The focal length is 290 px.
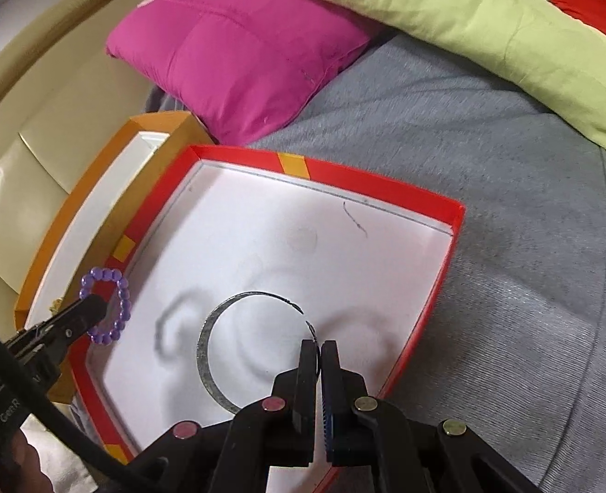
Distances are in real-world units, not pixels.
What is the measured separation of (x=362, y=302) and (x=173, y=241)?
0.595 ft

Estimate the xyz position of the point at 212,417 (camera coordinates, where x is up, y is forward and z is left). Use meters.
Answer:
(-0.106, 0.149, 0.058)

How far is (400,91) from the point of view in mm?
257

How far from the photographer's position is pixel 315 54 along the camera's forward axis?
0.274 m

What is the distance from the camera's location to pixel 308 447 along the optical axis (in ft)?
0.207

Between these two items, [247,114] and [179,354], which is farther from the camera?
[247,114]

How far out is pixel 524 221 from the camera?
152 millimetres

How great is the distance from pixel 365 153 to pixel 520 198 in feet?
0.420

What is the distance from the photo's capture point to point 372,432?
0.222 feet

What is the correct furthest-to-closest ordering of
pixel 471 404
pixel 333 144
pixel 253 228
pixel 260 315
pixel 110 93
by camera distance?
pixel 110 93
pixel 333 144
pixel 253 228
pixel 260 315
pixel 471 404

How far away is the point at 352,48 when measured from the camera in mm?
288

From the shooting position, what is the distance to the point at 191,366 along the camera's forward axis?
0.564 ft

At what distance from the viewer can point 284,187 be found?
22.3cm

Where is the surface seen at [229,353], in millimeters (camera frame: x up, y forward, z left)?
(-67, 167, 48)

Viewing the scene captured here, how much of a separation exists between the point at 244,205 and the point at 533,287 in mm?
220

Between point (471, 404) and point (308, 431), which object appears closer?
point (308, 431)

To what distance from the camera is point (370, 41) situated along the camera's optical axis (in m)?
0.302

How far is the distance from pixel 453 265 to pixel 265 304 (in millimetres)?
119

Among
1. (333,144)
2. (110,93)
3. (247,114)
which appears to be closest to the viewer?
(333,144)

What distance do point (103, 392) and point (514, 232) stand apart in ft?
1.210

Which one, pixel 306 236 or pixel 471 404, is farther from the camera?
pixel 306 236

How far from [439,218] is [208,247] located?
172 mm

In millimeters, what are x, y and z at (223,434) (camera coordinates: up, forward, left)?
(-54, 67, 24)
